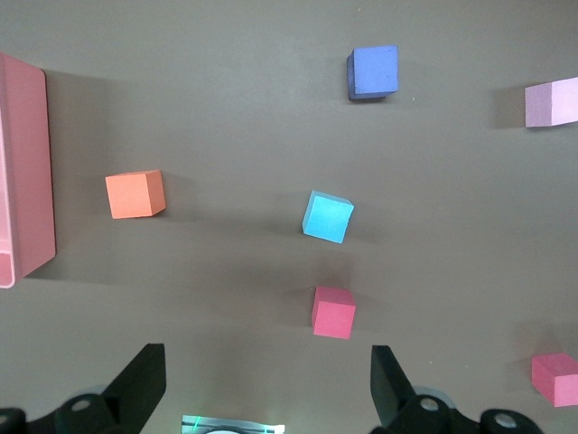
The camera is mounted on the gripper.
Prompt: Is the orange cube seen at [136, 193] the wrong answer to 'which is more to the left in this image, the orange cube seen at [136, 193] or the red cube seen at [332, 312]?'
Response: no

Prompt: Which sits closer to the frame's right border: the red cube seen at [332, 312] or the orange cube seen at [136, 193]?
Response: the red cube

